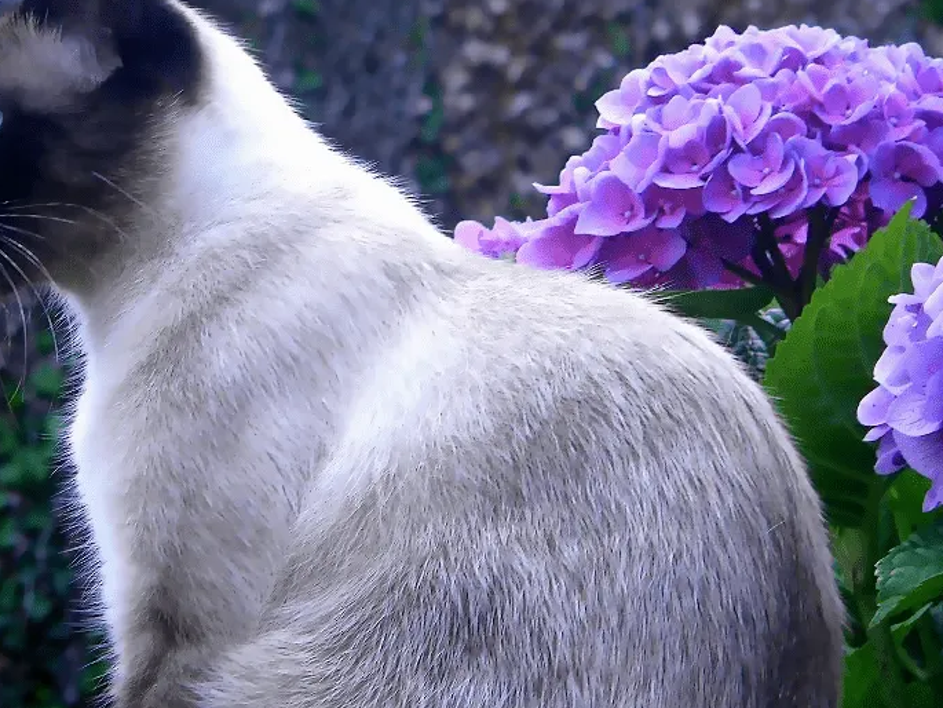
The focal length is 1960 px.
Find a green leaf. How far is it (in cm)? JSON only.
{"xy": [844, 362], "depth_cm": 60.1}
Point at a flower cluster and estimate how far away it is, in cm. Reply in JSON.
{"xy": [752, 161], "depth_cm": 62.7}
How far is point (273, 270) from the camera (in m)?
0.61
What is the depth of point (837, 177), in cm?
63.1
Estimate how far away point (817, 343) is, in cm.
60.1
